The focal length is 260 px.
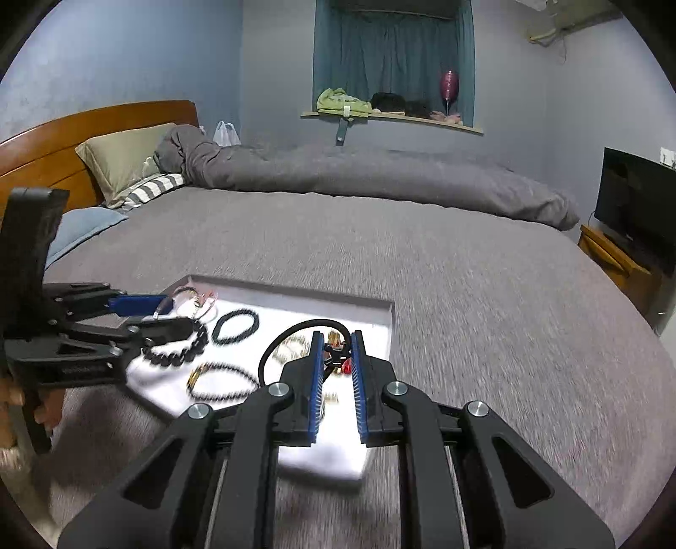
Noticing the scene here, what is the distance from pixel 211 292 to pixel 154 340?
0.667ft

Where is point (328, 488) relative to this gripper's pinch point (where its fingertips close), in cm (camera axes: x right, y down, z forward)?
(-0.6, 10.6, 0.4)

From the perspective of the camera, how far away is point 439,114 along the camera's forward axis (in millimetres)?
2013

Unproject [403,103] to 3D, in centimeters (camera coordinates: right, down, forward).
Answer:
(60.8, -154.5, 187.8)

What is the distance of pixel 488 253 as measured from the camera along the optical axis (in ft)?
1.51

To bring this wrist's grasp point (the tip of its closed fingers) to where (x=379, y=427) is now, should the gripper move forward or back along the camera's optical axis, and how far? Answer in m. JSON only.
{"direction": "back", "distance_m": 0.064}

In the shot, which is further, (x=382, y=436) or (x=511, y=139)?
(x=511, y=139)

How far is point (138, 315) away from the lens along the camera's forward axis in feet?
0.56

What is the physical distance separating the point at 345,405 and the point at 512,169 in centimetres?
247.6

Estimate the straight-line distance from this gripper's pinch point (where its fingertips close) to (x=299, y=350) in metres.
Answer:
0.14

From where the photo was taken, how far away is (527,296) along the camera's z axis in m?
0.33

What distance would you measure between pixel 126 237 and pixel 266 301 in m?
0.58

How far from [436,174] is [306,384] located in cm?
81.0

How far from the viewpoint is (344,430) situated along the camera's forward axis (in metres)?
0.18

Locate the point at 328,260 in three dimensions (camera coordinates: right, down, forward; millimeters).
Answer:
(-10, -28, 433)

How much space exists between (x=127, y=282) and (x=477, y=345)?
1.838ft

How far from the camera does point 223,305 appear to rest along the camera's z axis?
32.5cm

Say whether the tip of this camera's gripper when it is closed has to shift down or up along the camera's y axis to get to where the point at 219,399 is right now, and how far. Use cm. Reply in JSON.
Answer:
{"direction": "down", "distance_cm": 7.3}

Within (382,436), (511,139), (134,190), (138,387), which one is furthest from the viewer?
(511,139)

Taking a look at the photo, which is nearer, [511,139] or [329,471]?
[329,471]

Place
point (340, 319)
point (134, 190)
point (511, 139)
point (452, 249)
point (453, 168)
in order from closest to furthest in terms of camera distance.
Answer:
point (340, 319), point (452, 249), point (453, 168), point (134, 190), point (511, 139)

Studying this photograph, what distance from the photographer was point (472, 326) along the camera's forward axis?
0.920ft

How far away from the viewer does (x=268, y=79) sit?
1.84 metres

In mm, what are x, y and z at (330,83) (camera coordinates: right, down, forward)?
(-39, -1847, 1984)

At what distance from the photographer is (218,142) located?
1784 millimetres

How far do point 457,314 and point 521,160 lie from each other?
233.3 cm

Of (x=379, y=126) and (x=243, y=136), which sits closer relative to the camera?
(x=379, y=126)
